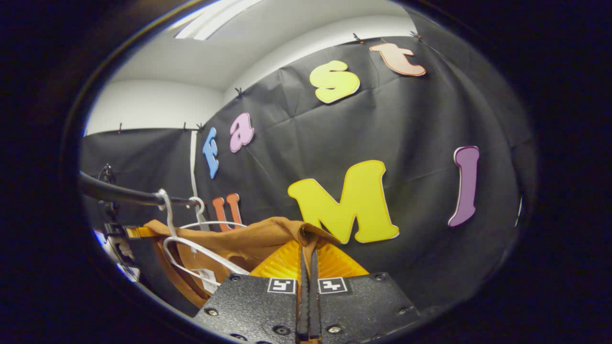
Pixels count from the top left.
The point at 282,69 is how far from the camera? 65.4 centimetres
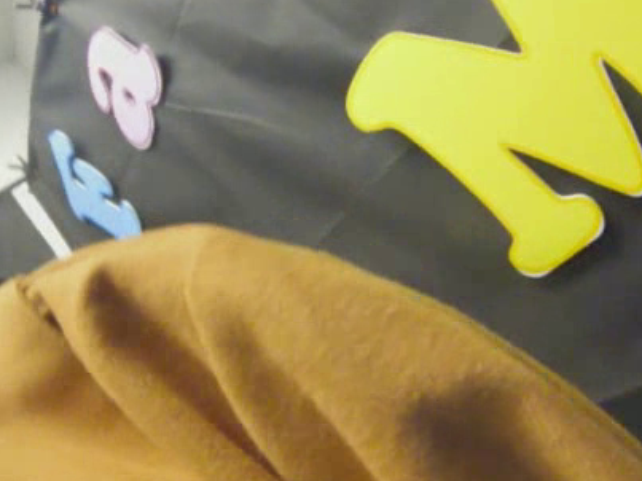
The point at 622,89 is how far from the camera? 34.8 centimetres
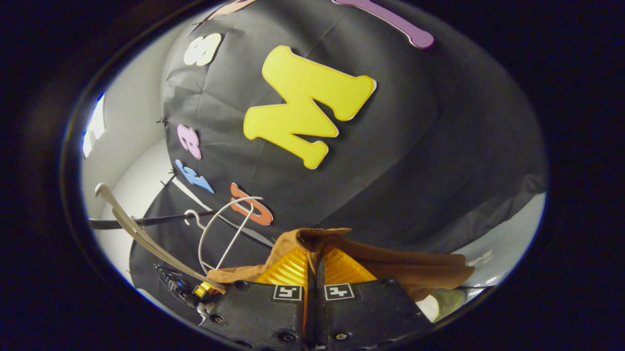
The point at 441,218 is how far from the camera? 50.2 centimetres
